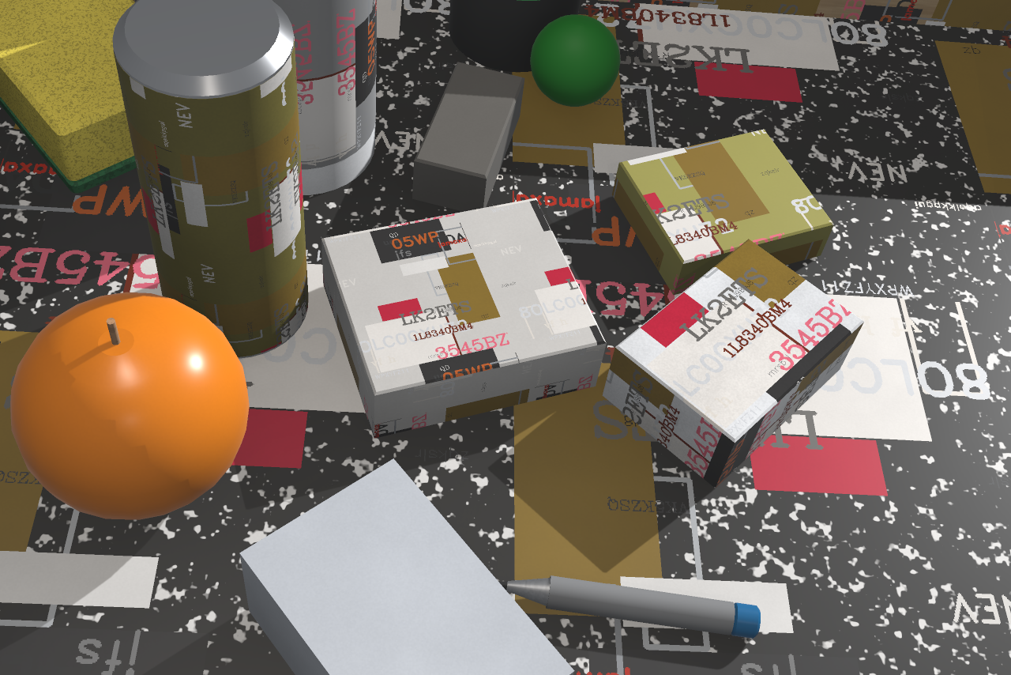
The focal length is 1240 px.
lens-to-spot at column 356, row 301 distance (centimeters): 44.6
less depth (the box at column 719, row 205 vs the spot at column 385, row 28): box at column 719, row 205
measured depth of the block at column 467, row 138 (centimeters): 50.9
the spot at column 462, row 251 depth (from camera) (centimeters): 46.5
